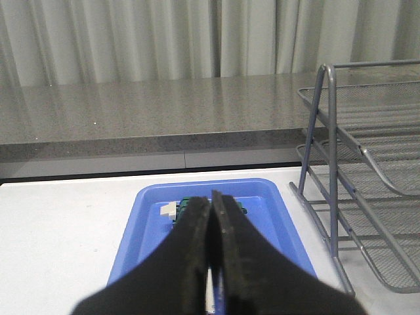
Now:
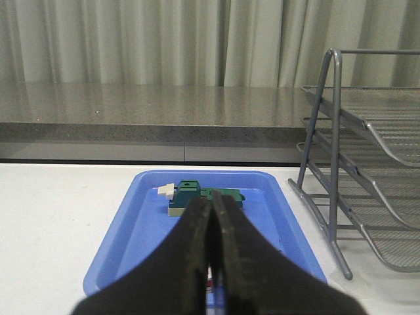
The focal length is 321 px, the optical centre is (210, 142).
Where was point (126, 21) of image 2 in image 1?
[116, 17]
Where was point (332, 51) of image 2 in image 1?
[325, 67]
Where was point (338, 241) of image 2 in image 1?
[340, 252]
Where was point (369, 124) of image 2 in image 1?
[365, 149]
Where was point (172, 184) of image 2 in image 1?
[174, 203]
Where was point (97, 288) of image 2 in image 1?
out of view
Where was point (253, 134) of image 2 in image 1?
[252, 138]
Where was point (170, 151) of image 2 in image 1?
[171, 160]
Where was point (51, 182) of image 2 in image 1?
[56, 203]
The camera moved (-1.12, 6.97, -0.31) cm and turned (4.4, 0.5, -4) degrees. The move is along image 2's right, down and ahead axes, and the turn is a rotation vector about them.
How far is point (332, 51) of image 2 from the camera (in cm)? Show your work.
Same point in image 1: (325, 67)
Lens distortion: small
Corrected for the turn = (325, 67) rotated by (-4.4, -0.5, 4) degrees = (324, 101)
Disparity in y = 101 - 51 = 50 px
Pixels from centre = 101 - 142 = -41 px
Depth = (focal length * move down - pixels from centre * move ahead) / disparity = (321 * 6.97 - (-41) * (-0.31)) / 50 = (2237.37 - 12.71) / 50 = 2224.66 / 50 = 44.5 cm
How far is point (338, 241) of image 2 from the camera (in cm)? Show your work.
Same point in image 1: (340, 252)
Lens distortion: small
Corrected for the turn = (340, 252) rotated by (-4.4, -0.5, 4) degrees = (332, 289)
Disparity in y = 289 - 241 = 48 px
Pixels from centre = 289 - 142 = 147 px
Depth = (focal length * move down - pixels from centre * move ahead) / disparity = (321 * 6.97 - 147 * (-0.31)) / 48 = (2237.37 - (-45.57)) / 48 = 2282.94 / 48 = 47.6 cm
